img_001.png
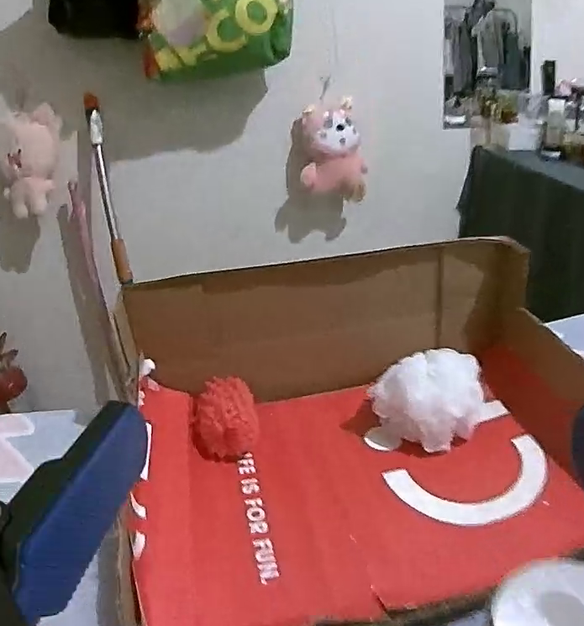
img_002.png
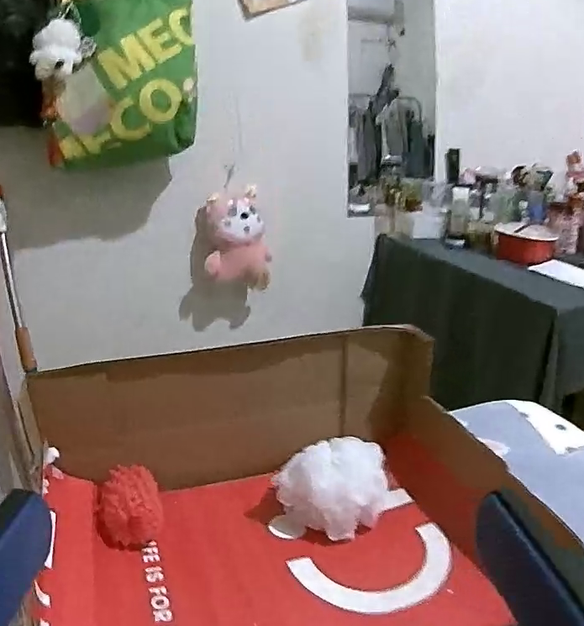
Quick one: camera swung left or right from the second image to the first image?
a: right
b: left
b: left
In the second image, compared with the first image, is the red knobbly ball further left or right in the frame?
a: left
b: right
a: left
